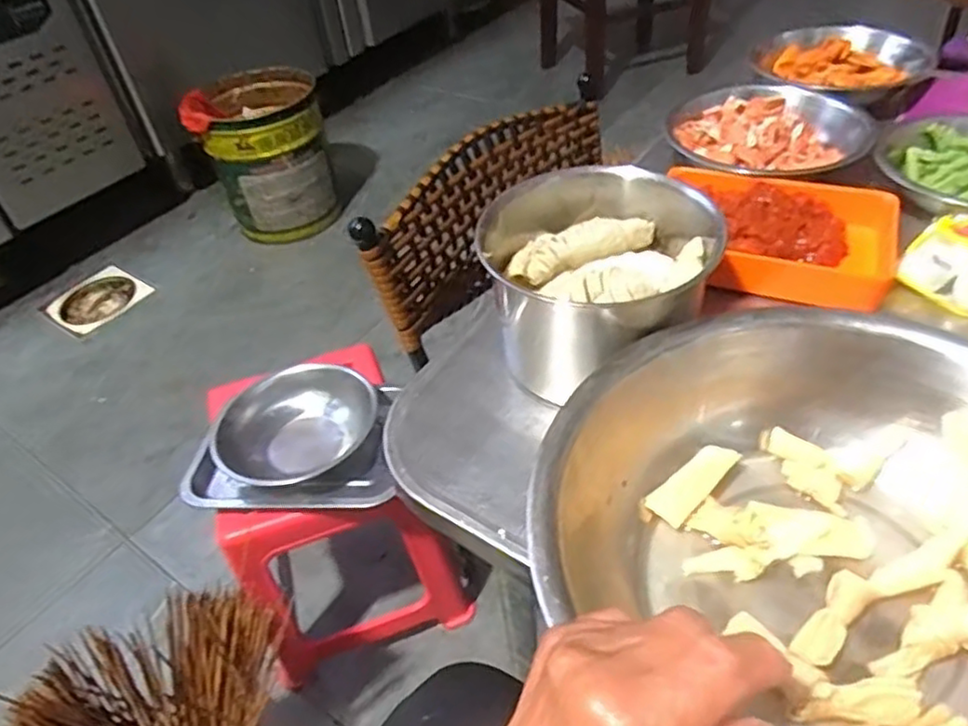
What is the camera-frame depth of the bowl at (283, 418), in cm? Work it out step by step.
Edges: (216, 466), (375, 388)
Actual size across the line of sight ~ 21.0 cm
Apparent size = sqrt((375 - 216)**2 + (466 - 388)**2) = 177 px
Focal length ~ 670 px
Distance from the camera = focal length * actual size / apparent size = 670 * 21.0 / 177 = 79.5 cm
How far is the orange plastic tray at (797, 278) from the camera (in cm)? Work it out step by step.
Edges: (667, 175), (900, 203)
Actual size across the line of sight ~ 19.4 cm
Apparent size = sqrt((900 - 667)**2 + (203 - 175)**2) = 235 px
Distance from the camera = focal length * actual size / apparent size = 670 * 19.4 / 235 = 55.3 cm
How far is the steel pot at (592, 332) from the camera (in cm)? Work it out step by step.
Edges: (472, 245), (726, 244)
Actual size across the line of sight ~ 18.6 cm
Apparent size = sqrt((726 - 472)**2 + (245 - 244)**2) = 254 px
Distance from the camera = focal length * actual size / apparent size = 670 * 18.6 / 254 = 49.1 cm
